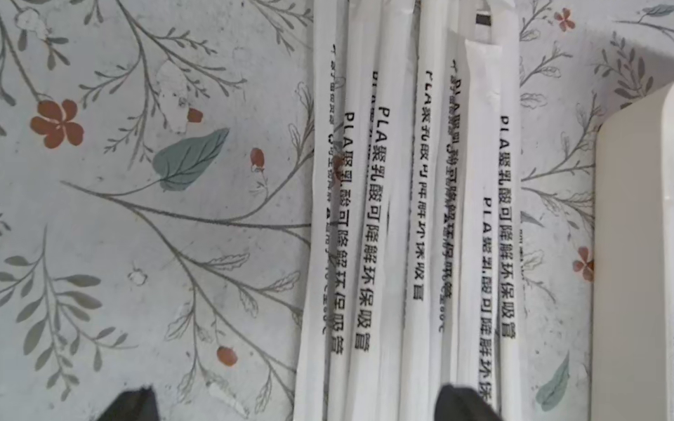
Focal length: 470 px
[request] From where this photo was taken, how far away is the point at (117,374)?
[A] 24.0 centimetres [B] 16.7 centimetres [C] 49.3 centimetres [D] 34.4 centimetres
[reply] B
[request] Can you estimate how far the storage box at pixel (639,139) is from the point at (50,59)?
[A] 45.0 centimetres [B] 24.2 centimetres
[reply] B
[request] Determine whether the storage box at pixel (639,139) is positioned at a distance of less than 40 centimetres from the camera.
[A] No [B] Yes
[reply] B
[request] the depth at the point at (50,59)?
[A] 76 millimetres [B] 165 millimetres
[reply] B
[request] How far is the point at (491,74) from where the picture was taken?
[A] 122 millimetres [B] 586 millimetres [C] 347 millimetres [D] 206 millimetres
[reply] D
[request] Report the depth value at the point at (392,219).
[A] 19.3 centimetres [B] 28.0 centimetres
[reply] A
